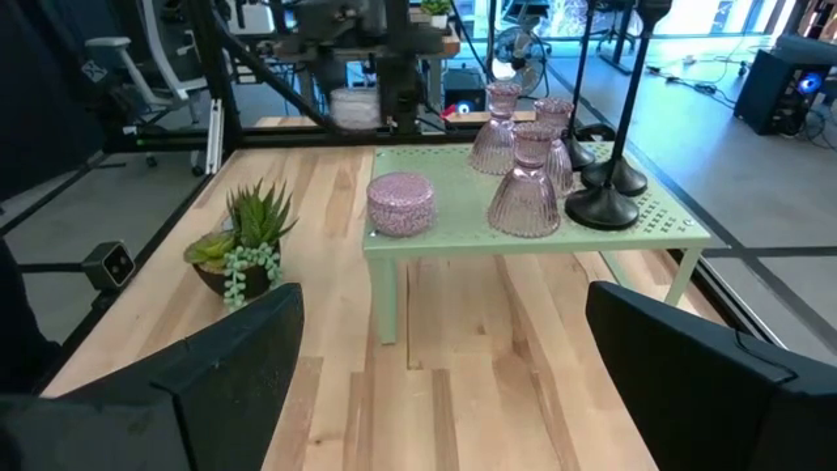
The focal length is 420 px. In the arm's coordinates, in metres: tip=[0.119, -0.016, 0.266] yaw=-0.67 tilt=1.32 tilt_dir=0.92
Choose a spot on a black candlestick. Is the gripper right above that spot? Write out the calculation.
Black candlestick: at (603, 209)
Where the gripper would land: below the picture
Gap right in the picture ≈ 0.158 m
Gap up in the picture ≈ 0.263 m
Picture right, in the arm's axes = (cos(yaw), sin(yaw)) = (cos(-0.67), sin(-0.67)) = (0.784, -0.621)
Picture up, in the arm's axes = (-sin(yaw), cos(yaw)) = (0.621, 0.784)
Move = gap right × picture right + gap up × picture up = 0.158 × (0.784, -0.621) + 0.263 × (0.621, 0.784) = (0.287, 0.108) m
New position = tip + move = (0.119, -0.016) + (0.287, 0.108) = (0.406, 0.092) m
Distance to move = √(0.287² + 0.108²) = 0.307 m
Lined up (within 0.02 m)? 0.307 ≥ 0.02, so no
